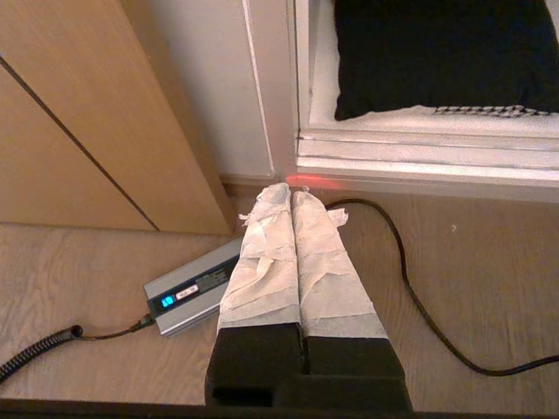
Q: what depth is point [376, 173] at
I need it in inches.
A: 30.3
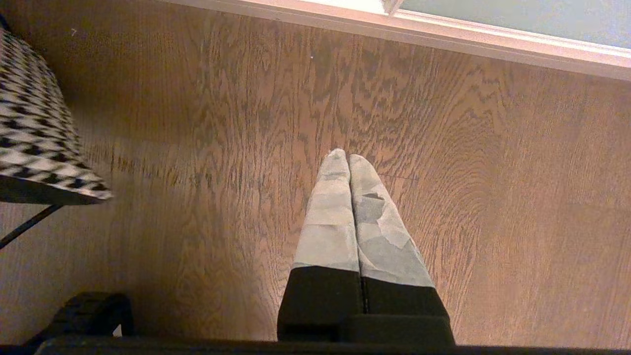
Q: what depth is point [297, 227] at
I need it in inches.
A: 22.2
